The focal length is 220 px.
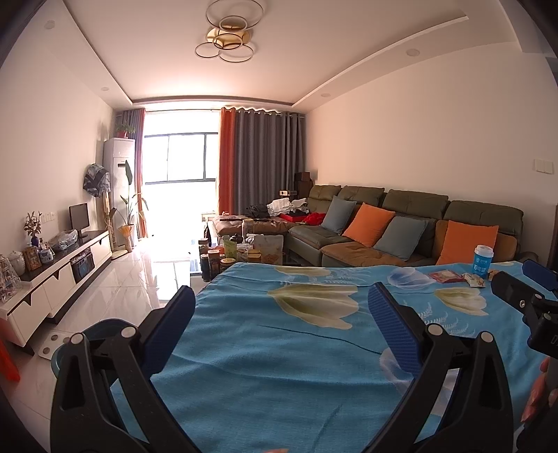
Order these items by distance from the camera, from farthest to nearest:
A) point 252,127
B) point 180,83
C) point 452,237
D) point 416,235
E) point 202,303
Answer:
point 252,127
point 180,83
point 416,235
point 452,237
point 202,303

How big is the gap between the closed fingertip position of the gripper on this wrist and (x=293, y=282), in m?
0.28

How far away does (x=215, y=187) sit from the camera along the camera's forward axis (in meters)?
3.64

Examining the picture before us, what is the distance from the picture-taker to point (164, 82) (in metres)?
2.17

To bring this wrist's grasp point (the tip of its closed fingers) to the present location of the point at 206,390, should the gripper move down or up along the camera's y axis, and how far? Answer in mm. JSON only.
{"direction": "down", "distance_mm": 121}

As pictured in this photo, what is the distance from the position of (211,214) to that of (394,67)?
12.341 feet

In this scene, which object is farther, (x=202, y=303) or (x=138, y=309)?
(x=138, y=309)

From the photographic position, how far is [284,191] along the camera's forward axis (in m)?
3.67

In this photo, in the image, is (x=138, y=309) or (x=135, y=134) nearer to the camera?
(x=138, y=309)

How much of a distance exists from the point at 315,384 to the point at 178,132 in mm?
4150

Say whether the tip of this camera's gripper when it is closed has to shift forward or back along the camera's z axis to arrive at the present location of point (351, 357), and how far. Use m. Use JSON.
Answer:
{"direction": "forward", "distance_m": 0.068}

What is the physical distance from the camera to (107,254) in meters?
2.02

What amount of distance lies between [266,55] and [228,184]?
7.269 ft

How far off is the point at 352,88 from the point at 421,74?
1.22 meters

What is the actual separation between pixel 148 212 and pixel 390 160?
376.5 centimetres

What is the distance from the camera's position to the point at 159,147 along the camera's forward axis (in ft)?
10.76

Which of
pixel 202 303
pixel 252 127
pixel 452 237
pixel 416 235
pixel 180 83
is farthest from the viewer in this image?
pixel 252 127

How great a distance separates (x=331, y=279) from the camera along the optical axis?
0.41 metres

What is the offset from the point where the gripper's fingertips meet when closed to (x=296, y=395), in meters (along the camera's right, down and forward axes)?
(0.014, 0.123, 0.020)

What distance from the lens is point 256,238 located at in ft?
4.01

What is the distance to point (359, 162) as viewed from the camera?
8.438 ft

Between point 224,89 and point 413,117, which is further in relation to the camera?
point 224,89

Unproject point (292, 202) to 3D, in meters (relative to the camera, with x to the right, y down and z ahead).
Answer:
(0.165, -0.346, 3.332)

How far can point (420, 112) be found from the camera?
1.59 meters

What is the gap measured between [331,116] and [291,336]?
138.58 inches

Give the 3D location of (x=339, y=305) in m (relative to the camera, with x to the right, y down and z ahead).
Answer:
(0.091, 0.128, 0.313)

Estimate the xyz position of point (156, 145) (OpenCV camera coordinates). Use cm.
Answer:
(-228.9, -144.6, 325.1)
